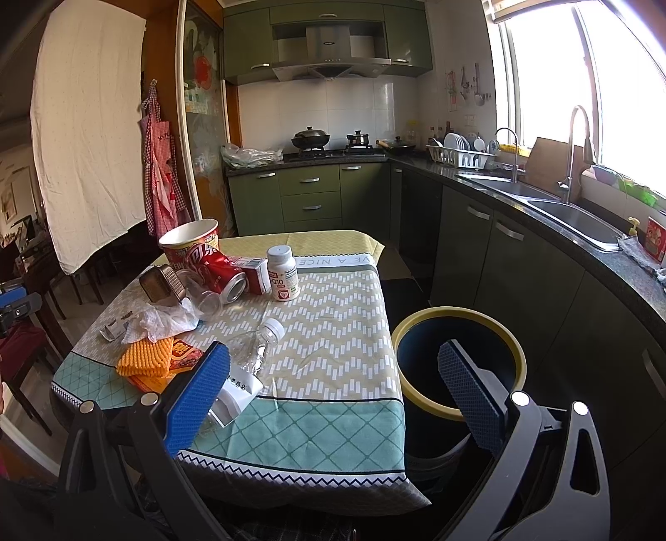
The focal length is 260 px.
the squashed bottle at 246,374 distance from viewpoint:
25 cm
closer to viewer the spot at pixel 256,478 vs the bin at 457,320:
the spot at pixel 256,478
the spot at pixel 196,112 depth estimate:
124 cm
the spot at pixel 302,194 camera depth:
191 cm
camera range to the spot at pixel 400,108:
203 cm
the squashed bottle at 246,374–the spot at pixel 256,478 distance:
11 cm
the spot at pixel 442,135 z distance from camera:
174 cm
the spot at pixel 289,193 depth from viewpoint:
191 cm
